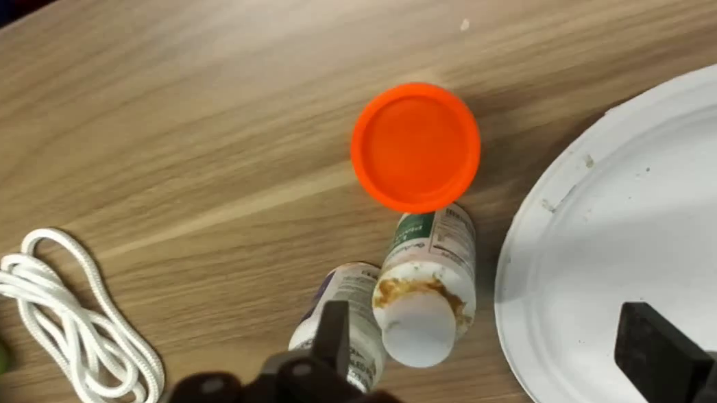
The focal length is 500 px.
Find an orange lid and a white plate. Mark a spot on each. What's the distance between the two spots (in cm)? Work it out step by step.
Orange lid: at (417, 132), depth ~ 19.5 cm
White plate: at (670, 218), depth ~ 24.3 cm
Difference in the image plane ~ 12.8 cm
Depth difference = 24.3 - 19.5 = 4.8 cm
Distance = sqrt(difference in the image plane**2 + depth difference**2) = sqrt(12.8**2 + 4.8**2) = 13.7 cm
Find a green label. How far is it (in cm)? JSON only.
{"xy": [413, 228], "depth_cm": 22.3}
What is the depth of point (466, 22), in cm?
22.2
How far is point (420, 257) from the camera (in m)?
0.197
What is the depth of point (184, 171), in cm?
27.5
